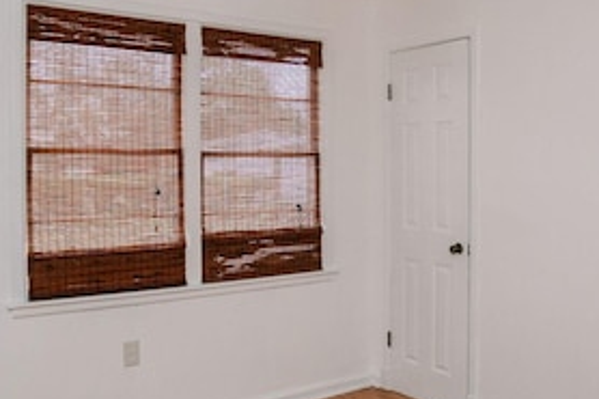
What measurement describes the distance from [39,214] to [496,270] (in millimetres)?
2394

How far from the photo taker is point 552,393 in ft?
11.5

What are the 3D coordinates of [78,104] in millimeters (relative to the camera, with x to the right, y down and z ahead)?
(-1093, -474, 3473)

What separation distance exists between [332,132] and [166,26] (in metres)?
1.26

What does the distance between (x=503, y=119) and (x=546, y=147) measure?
0.32 meters

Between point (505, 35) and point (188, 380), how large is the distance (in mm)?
2571

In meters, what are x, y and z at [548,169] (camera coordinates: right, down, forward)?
(1.29, -0.16, 3.51)

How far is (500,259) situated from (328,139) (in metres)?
1.33

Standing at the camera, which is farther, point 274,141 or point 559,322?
point 274,141

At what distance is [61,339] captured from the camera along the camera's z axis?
3.48 metres

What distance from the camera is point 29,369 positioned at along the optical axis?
11.2 ft

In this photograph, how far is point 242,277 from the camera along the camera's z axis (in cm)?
406

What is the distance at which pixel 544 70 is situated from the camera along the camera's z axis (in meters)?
3.52

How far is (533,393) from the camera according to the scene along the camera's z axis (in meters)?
3.61

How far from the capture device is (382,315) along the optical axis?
458cm

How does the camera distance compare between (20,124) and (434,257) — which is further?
(434,257)

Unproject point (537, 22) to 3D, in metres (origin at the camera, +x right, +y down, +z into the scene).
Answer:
(1.25, -0.92, 3.53)

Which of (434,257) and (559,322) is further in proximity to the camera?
(434,257)

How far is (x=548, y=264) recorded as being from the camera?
3523mm

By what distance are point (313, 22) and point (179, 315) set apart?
195 centimetres

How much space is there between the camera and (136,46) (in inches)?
143
